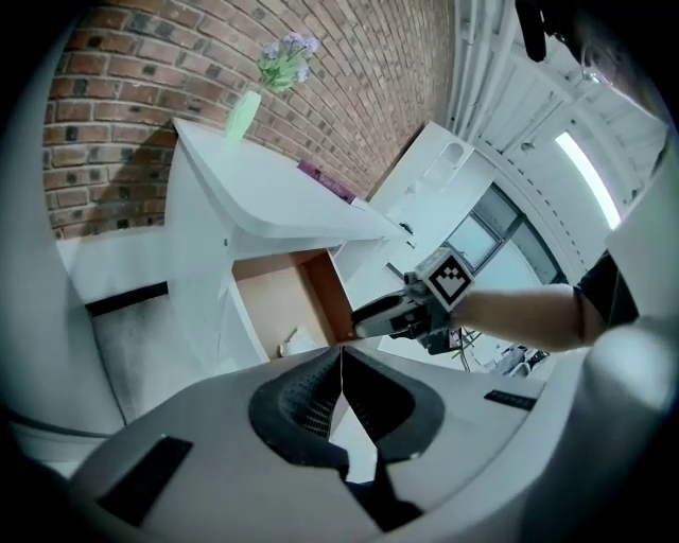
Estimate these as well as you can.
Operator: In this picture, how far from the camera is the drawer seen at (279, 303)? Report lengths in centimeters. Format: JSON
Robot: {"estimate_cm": 38.4}
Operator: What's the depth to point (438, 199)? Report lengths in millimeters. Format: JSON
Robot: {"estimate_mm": 2542}
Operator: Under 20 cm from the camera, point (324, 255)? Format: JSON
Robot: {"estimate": false}
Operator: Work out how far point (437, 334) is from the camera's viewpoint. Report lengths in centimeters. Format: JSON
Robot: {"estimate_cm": 22.0}
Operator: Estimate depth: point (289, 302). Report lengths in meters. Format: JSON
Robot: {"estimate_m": 0.409}
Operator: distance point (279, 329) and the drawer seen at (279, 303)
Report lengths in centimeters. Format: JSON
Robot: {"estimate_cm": 6.4}
